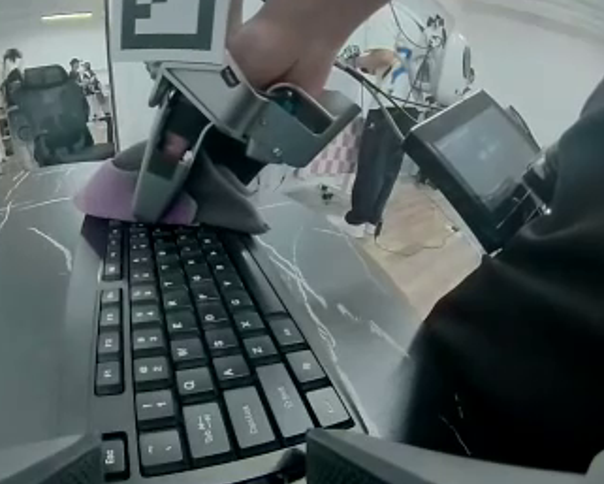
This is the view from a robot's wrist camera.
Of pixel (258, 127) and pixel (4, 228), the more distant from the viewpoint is pixel (4, 228).
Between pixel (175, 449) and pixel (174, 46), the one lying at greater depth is pixel (174, 46).
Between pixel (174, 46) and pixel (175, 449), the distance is eight inches.
